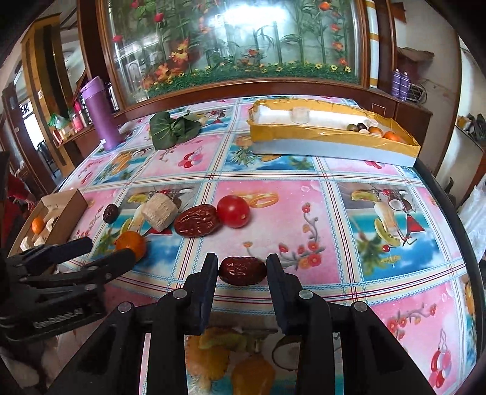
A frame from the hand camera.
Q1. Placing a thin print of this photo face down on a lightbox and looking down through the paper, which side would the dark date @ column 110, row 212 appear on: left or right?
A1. right

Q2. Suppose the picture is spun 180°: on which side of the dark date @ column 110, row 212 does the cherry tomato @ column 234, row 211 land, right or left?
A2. left

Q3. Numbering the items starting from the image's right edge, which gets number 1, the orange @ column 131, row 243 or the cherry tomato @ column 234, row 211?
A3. the cherry tomato

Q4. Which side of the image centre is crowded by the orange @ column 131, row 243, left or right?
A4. left

